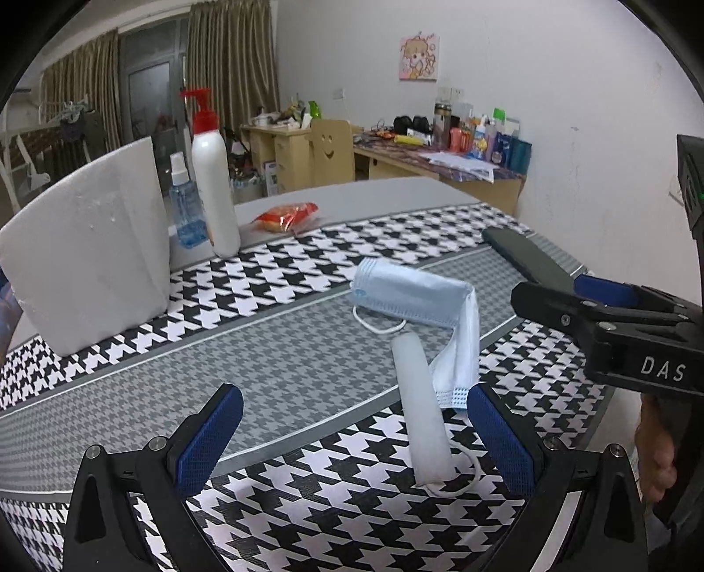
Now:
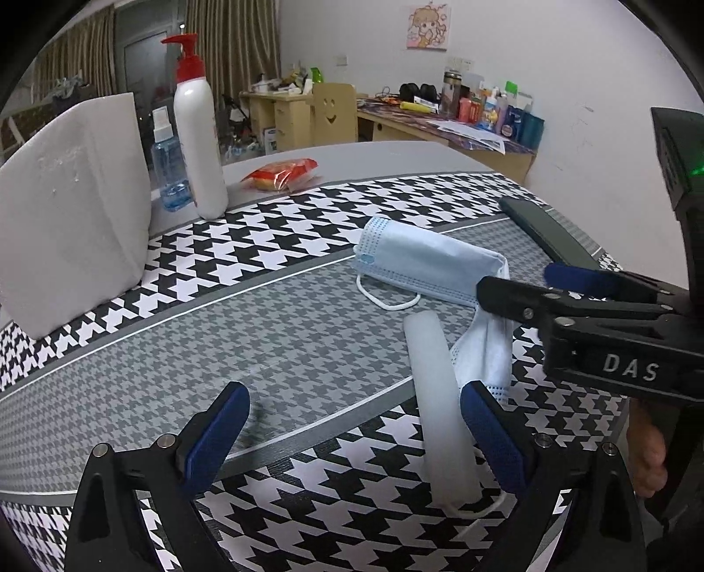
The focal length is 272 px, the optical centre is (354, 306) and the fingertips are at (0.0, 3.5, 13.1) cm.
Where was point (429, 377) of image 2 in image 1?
[412, 385]
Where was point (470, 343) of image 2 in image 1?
[445, 358]
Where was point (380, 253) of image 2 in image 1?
[371, 288]
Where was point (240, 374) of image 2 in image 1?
[260, 384]
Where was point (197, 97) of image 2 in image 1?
[212, 149]
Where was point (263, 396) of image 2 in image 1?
[279, 402]
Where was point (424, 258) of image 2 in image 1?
[407, 290]
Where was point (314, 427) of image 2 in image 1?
[321, 424]
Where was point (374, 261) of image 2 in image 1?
[366, 295]
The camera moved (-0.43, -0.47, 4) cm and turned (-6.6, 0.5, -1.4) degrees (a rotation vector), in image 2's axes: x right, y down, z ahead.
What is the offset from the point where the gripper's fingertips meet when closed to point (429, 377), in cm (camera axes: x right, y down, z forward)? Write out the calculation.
Match in image 1: (412, 385)
Lens distortion: small
Corrected for the turn = (412, 385) rotated by (6.6, -0.5, 1.4) degrees = (407, 353)
Shift in y = 353 - 377 = -24 px
Pixels from centre = 353 - 306 = 47 px
Depth = (focal length · move down - pixels from centre · move ahead) / shift = (272 · (-0.47) - 47 · 4) / (-24) = (-127.84 - 188) / (-24) = -315.84 / (-24) = 13.2 cm
Right of the camera ≈ 3.8 cm
Down from the camera ≈ 3.6 cm
Offset = (right, down, depth) - fingertips = (3.8, 3.6, 13.2) - (0.0, 3.5, 13.1) = (3.8, 0.1, 0.1) cm
Between the fingers? maybe
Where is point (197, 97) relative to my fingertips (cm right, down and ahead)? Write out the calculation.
Match in image 1: (212, 149)
Lens distortion: too large to triangulate
Depth by eye ≈ 14.7 cm
Right of the camera ≈ -13.1 cm
Down from the camera ≈ -17.5 cm
Offset = (right, down, depth) - fingertips = (-13.1, -17.5, 14.7) - (0.0, 3.5, 13.1) = (-13.1, -21.0, 1.6) cm
Between the fingers? no
